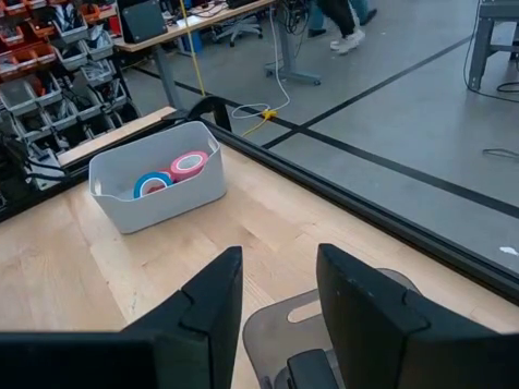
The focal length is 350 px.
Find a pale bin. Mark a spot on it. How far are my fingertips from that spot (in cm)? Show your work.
Where the fingertips would meet: pixel (278, 259), depth ≈ 10.9 cm
Pale bin: pixel (156, 196), depth ≈ 50.3 cm
Forward = object depth − fingertip depth = 50.3 − 10.9 = 39.4 cm
Right of the fingertips ≈ -13.6 cm
Down from the fingertips ≈ -2.2 cm
Total distance = √(forward² + right² + down²) = √(39.4² + (-13.6)² + (-2.2)²) = 41.7 cm
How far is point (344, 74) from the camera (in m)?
3.12
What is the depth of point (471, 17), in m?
3.59
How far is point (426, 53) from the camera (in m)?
3.10
